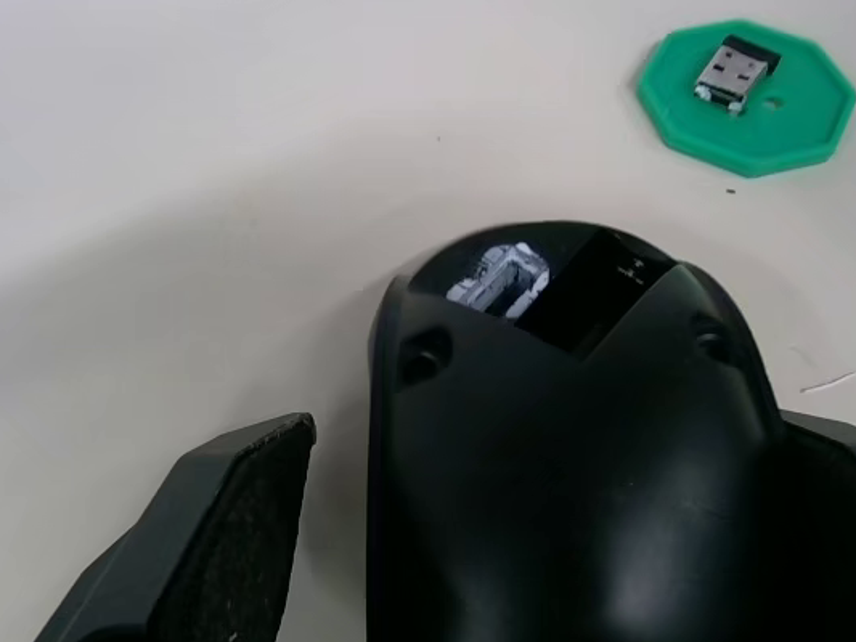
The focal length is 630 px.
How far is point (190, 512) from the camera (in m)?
0.07
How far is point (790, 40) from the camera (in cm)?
16.1
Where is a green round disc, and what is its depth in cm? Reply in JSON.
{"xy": [795, 114], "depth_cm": 15.0}
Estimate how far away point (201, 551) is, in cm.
6.1
